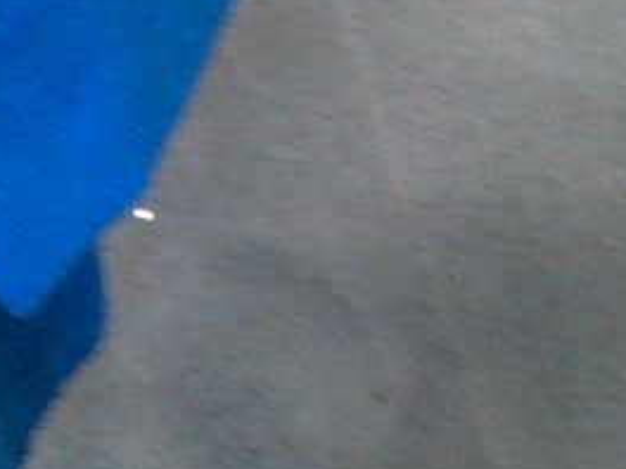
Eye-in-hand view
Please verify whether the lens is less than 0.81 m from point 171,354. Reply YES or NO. YES
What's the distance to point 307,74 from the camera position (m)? 0.540 m
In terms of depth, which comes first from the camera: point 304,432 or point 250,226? point 304,432
